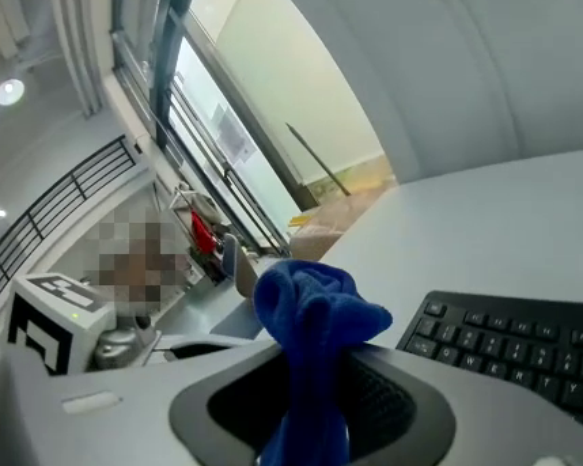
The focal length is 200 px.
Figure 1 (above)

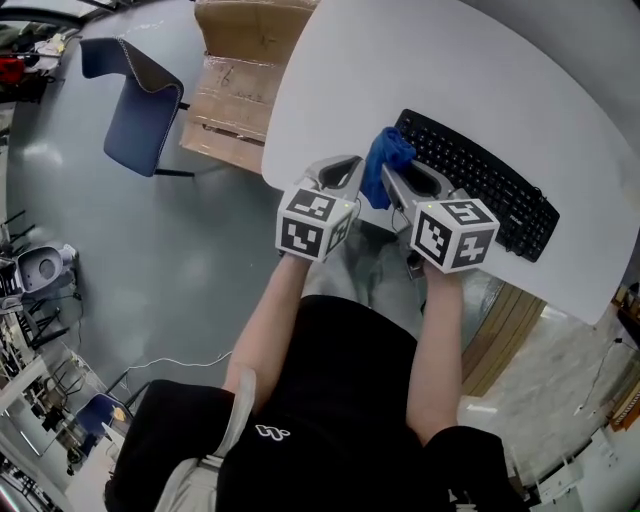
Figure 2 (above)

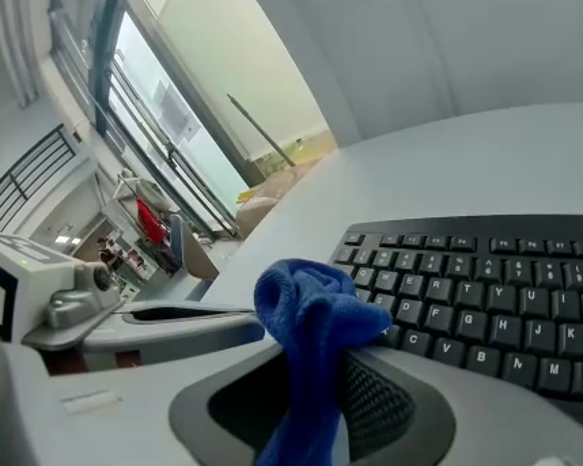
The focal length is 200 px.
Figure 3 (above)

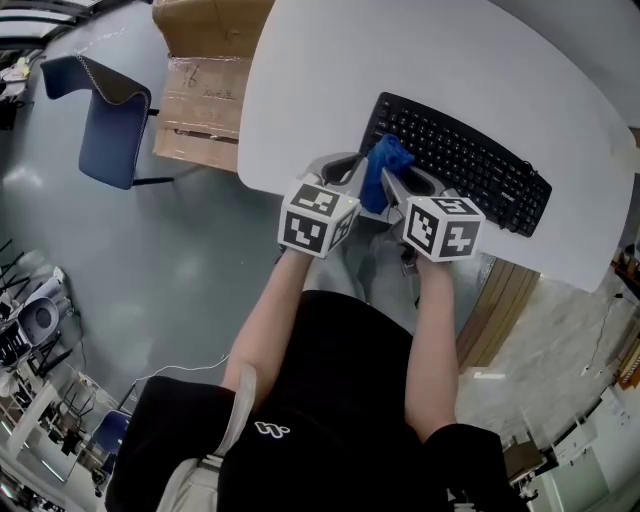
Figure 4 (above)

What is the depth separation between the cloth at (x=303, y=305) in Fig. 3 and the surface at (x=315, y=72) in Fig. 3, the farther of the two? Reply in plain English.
421 millimetres farther.
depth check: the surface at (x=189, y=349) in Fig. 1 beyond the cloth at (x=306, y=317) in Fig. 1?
Yes
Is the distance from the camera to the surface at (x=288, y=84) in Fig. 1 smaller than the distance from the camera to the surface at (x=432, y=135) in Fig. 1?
No
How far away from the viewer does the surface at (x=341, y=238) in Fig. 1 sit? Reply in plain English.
The depth is 446 millimetres.
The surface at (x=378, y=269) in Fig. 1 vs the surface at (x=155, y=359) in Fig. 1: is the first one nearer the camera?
No
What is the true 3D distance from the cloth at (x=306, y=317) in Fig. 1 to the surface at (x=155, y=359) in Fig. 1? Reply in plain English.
Looks like 131 millimetres.
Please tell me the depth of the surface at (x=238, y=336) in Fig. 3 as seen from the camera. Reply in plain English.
I'd estimate 115 millimetres.
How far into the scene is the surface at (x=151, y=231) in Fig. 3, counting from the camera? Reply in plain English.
Estimated at 2459 millimetres.
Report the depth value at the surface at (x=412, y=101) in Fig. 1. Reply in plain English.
The surface at (x=412, y=101) in Fig. 1 sits about 442 millimetres away.
